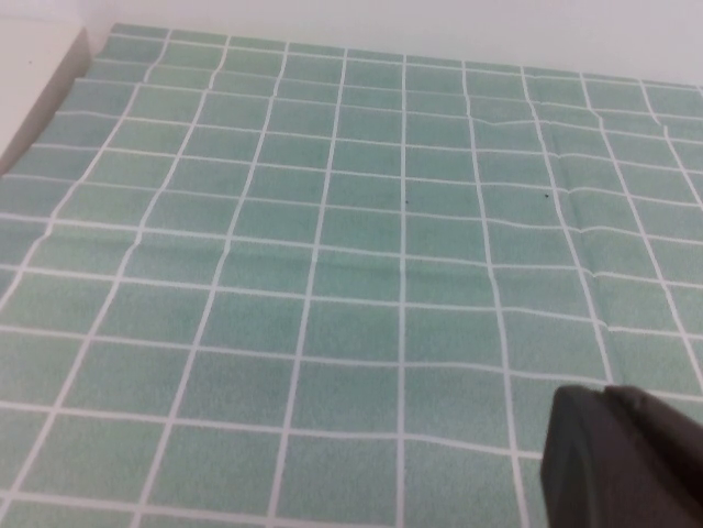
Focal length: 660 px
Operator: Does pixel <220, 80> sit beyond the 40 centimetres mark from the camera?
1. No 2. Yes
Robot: 2.
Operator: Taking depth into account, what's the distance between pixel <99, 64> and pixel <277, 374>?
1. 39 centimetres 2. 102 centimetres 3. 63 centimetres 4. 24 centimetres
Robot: 1.
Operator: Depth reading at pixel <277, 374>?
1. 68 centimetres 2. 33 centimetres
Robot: 2.
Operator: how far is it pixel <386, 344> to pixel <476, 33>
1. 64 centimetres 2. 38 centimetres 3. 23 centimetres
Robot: 2.
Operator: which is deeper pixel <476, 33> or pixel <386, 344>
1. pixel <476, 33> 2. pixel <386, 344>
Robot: 1.
